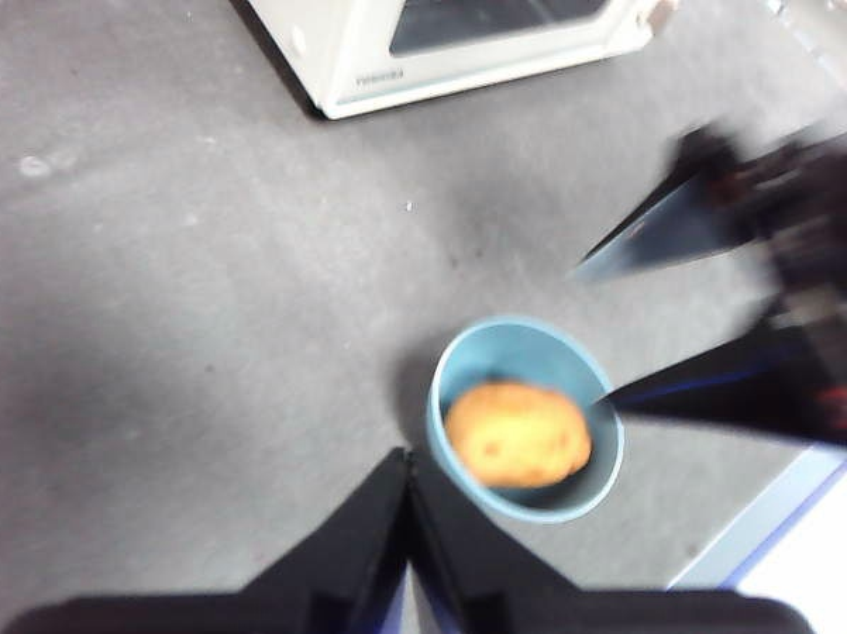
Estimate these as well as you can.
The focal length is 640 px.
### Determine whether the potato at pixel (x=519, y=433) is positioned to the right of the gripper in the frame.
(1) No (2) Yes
2

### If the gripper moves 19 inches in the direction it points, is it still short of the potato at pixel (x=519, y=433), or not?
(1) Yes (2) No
2

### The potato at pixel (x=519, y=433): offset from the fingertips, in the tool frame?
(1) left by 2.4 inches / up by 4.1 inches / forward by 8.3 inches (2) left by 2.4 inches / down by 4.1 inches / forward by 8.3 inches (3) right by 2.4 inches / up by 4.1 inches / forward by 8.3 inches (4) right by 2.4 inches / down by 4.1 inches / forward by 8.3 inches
4

